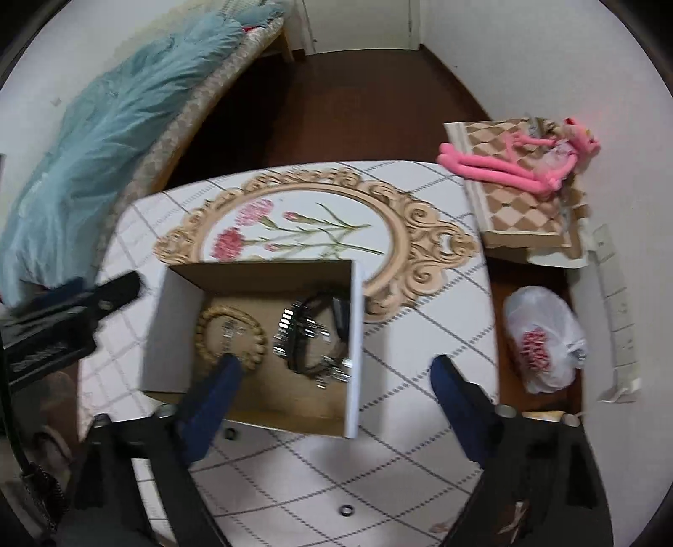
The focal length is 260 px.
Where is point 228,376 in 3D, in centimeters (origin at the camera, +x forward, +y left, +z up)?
(9.6, 4.4, -3.7)

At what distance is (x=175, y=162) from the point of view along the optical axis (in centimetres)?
54.0

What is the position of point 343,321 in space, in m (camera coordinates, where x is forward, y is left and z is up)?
(0.200, -0.007, -0.027)

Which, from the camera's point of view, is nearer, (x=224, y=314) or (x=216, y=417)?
(x=216, y=417)

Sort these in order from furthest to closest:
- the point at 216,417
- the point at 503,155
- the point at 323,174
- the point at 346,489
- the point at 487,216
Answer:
the point at 503,155 → the point at 487,216 → the point at 323,174 → the point at 346,489 → the point at 216,417

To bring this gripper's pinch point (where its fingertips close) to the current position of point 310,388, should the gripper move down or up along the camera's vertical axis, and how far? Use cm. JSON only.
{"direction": "down", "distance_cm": 5.3}

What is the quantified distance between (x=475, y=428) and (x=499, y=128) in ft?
2.828

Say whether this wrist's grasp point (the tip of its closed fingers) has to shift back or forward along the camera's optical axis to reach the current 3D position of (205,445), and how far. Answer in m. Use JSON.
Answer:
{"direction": "back", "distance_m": 0.056}

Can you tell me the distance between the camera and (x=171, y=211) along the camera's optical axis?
0.326 m

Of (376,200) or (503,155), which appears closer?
(376,200)

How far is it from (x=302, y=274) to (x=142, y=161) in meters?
0.526

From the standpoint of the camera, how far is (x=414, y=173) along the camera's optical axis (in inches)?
11.31

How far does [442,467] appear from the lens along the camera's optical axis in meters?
0.172

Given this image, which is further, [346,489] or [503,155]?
[503,155]

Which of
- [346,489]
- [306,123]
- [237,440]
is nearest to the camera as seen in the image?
[346,489]

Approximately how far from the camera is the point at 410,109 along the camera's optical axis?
1.006 m

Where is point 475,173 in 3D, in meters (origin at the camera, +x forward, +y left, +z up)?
(0.541, -0.354, 0.283)

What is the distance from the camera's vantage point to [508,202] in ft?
1.664

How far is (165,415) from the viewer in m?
0.066

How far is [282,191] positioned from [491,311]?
27.0 cm

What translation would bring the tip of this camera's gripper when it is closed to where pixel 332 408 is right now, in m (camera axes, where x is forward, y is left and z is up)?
(0.077, 0.003, -0.069)

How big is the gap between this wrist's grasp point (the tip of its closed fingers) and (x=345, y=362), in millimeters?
93

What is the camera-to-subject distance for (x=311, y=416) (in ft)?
0.675

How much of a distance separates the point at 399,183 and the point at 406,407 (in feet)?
0.788

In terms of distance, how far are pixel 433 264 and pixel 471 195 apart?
1.416 feet

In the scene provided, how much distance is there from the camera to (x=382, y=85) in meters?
1.125

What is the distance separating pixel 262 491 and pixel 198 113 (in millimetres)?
843
